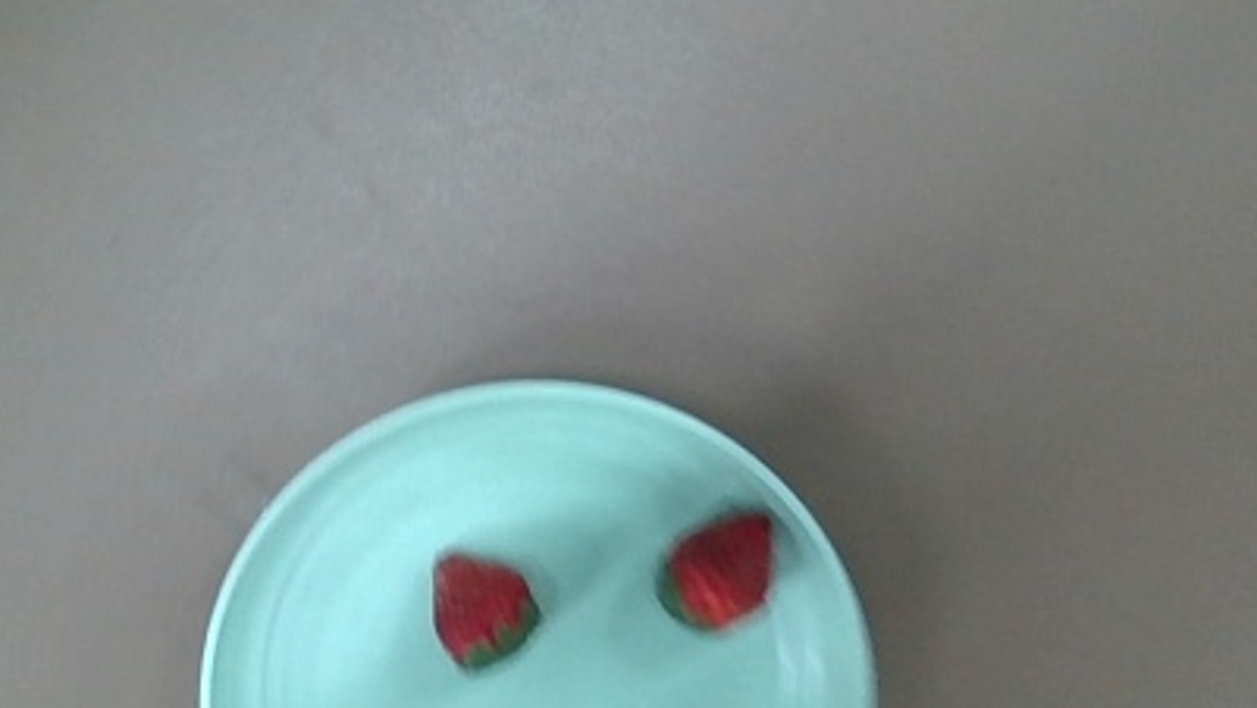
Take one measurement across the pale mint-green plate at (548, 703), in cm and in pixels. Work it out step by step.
Real span ~ 20.1 cm
Opposite edges: (199, 703), (873, 703)
Apparent span = 873 - 199 = 674 px
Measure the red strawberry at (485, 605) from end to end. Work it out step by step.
Real span ~ 3.0 cm
Opposite edges: (485, 562), (485, 665)
Apparent span = 665 - 562 = 103 px
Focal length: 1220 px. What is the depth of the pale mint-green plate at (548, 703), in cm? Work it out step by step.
Depth = focal length * real span / apparent span = 1220 * 20.1 / 674 = 36.4 cm
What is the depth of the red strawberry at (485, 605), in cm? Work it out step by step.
Depth = focal length * real span / apparent span = 1220 * 3.0 / 103 = 35.5 cm
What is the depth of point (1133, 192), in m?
0.36
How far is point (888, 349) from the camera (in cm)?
36.4
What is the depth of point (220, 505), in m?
0.37
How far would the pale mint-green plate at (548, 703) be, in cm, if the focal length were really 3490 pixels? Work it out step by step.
Depth = focal length * real span / apparent span = 3490 * 20.1 / 674 = 104.1 cm
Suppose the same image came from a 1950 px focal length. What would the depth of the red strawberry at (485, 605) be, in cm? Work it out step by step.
Depth = focal length * real span / apparent span = 1950 * 3.0 / 103 = 56.8 cm
